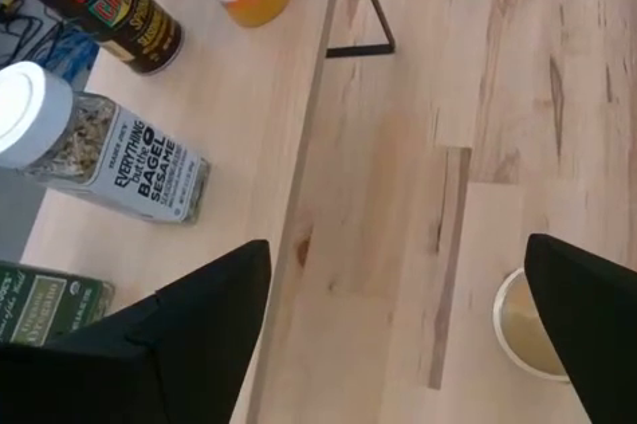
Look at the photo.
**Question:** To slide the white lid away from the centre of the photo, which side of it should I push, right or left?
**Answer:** right

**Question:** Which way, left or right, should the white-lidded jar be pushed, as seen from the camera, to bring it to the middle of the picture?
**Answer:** right

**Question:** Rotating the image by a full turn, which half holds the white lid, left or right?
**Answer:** left

